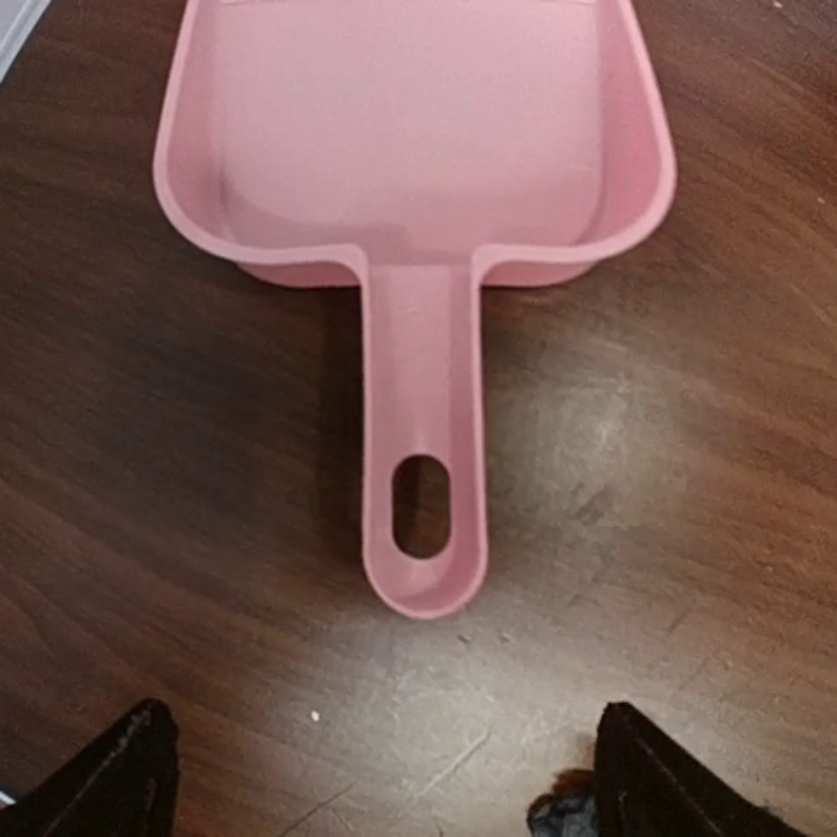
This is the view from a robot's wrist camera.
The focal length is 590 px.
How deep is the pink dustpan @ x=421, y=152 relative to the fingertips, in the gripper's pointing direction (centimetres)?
11.9 centimetres ahead.
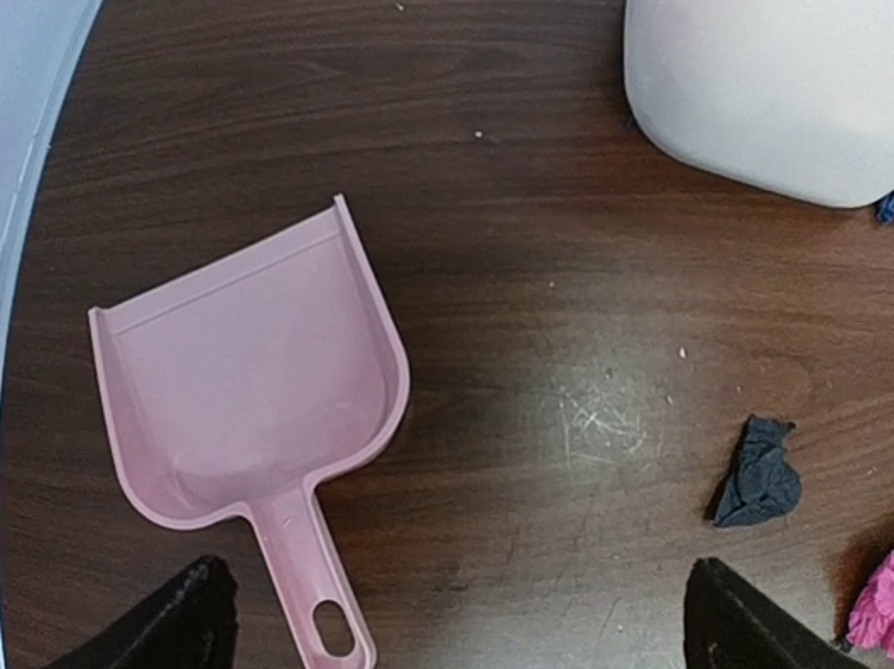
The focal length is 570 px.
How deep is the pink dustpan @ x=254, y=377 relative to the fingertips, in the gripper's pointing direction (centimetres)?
15.1 centimetres ahead.
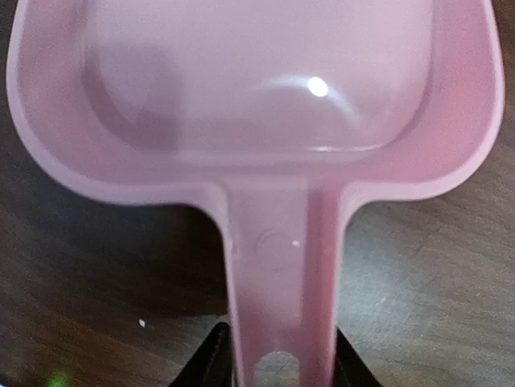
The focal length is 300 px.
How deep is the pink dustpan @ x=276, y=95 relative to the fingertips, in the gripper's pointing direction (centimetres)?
3.3 centimetres ahead.
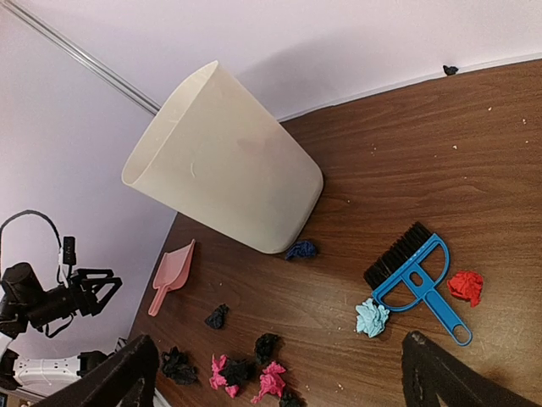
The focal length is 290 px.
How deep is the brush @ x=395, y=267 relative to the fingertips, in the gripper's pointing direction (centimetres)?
20.2 centimetres ahead.
